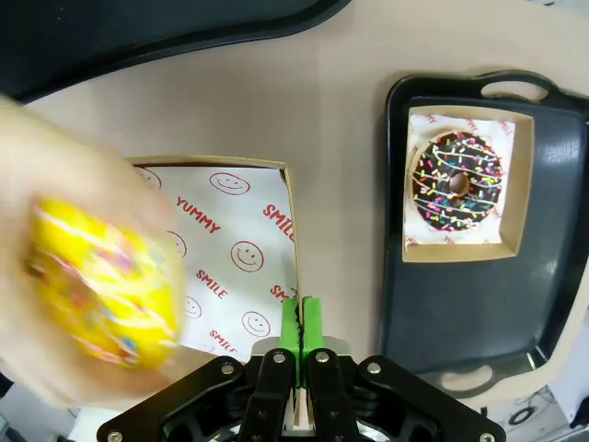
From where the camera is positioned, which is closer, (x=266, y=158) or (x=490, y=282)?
(x=266, y=158)

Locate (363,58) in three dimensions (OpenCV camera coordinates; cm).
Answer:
(6.3, -15.6, 27.4)

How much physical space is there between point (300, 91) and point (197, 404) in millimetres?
271

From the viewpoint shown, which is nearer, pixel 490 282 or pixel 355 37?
pixel 355 37

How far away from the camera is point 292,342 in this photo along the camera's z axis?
4.66 inches

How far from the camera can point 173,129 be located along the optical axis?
1.000 ft

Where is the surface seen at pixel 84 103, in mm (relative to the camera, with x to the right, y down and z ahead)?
(-230, -136, 294)

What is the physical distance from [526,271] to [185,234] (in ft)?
1.301

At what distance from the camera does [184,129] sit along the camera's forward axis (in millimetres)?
305

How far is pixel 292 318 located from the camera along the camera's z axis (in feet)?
0.431

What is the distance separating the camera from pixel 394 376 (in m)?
0.092

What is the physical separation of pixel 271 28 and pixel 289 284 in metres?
0.234

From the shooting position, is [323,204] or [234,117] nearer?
[234,117]

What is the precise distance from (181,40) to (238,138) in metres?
0.114

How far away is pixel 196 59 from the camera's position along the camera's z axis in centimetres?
27.9

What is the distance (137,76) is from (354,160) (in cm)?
23.3

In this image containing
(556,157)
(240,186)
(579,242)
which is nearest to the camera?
(240,186)

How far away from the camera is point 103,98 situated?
29.2 centimetres

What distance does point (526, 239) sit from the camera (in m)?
0.329

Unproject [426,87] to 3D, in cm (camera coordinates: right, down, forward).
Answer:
(11.6, -12.5, 26.0)

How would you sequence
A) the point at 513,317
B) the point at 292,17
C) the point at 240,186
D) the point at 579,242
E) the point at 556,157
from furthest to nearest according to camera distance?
the point at 513,317 → the point at 579,242 → the point at 556,157 → the point at 292,17 → the point at 240,186

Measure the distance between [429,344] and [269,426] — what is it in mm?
376

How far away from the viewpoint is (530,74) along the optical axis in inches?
9.12
